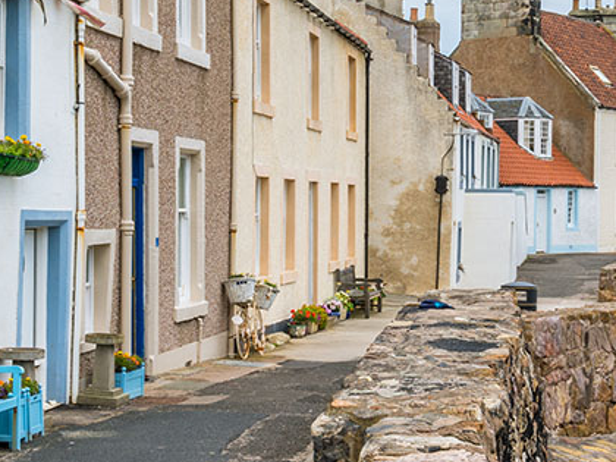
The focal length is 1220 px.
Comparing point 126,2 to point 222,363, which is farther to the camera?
point 222,363

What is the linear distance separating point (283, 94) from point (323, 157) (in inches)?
130

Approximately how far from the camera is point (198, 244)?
15.7 m

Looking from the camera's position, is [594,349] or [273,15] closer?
[594,349]

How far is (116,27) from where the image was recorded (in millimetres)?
12785

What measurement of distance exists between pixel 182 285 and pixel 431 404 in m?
9.27

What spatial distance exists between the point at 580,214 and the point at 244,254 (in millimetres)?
30122

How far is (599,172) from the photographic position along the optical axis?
46.2 meters

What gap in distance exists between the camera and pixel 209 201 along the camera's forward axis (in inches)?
634

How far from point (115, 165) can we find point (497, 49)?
36222mm

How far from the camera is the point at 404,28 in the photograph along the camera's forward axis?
2877 centimetres

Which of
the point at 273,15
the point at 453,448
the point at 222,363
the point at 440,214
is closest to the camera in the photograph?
the point at 453,448

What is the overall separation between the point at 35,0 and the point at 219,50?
18.7ft

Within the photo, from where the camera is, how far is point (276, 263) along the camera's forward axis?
1977 centimetres

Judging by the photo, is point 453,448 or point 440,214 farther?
point 440,214

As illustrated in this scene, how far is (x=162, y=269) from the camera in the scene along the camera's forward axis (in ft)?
47.3

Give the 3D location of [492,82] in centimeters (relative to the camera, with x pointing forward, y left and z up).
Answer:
(4776, -726, 584)

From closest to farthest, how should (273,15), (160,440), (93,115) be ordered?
(160,440) → (93,115) → (273,15)

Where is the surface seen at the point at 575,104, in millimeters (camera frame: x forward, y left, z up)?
(46076, -10214, 4804)

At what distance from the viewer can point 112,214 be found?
1297 centimetres

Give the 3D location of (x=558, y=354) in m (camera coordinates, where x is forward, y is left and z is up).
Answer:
(10.70, -2.19, -1.07)

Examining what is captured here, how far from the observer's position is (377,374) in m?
7.68

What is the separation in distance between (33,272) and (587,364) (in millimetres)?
5161
